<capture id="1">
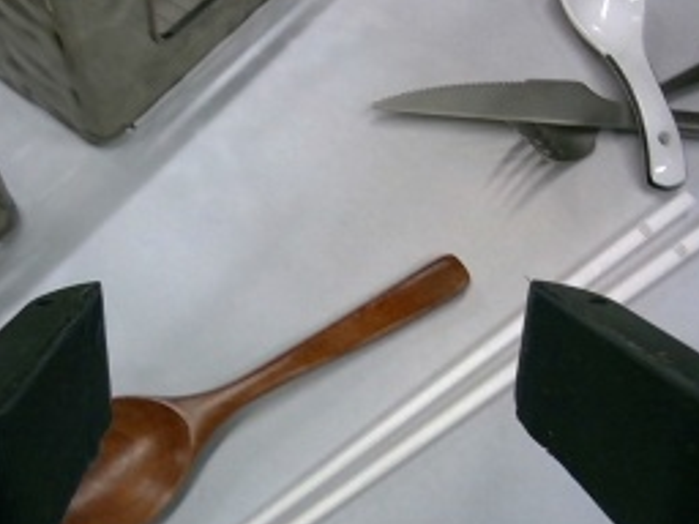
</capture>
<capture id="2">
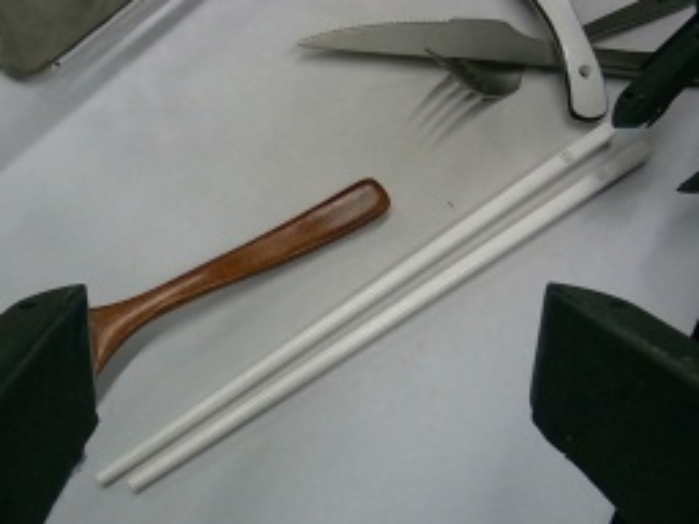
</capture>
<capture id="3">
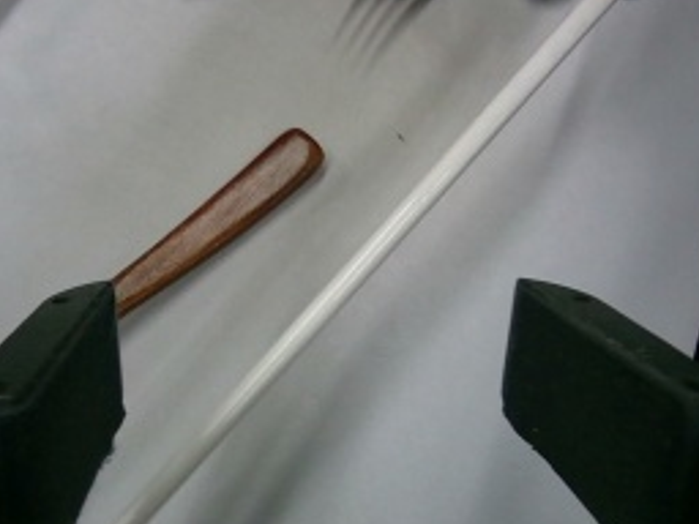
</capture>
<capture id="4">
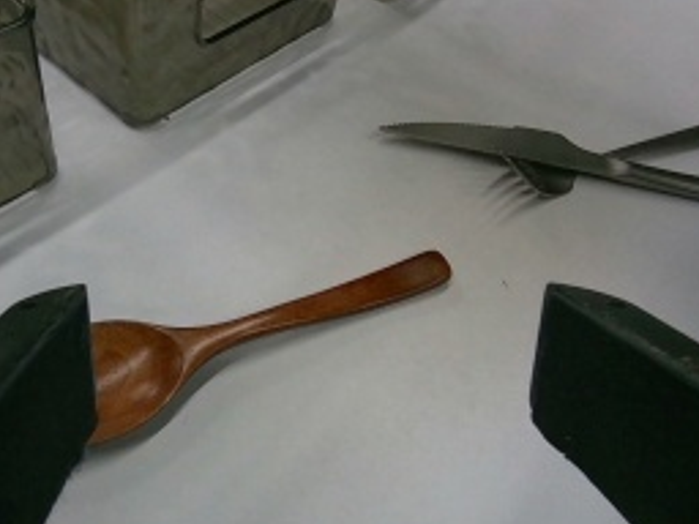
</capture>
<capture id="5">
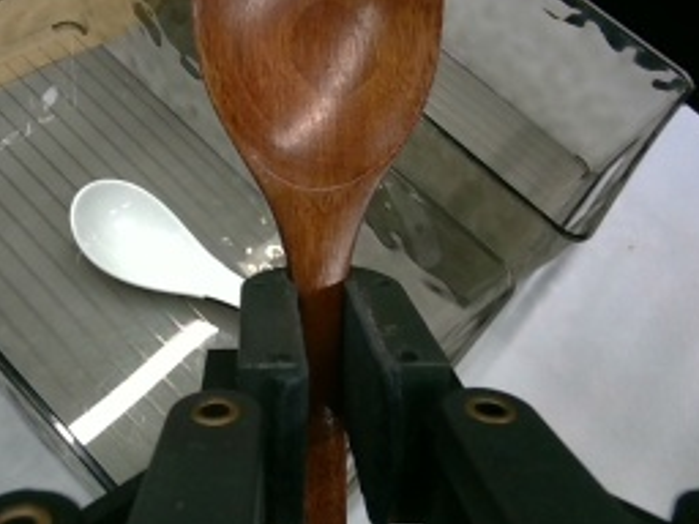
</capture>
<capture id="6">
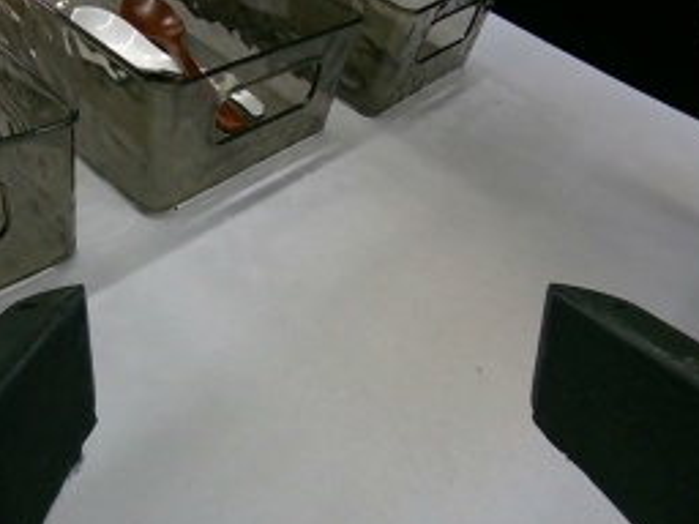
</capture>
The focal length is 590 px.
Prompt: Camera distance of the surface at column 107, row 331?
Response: Roughly 9.4 in

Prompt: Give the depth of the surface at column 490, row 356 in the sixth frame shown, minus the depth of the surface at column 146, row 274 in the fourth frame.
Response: 2.9 in

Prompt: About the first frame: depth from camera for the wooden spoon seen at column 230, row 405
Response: Roughly 7.5 in

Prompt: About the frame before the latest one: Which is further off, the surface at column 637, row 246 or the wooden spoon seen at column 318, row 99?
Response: The surface at column 637, row 246

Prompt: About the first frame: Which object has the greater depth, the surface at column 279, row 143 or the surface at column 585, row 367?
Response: The surface at column 279, row 143

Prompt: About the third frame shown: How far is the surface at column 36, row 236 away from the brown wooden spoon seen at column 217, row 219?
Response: Roughly 2.2 in

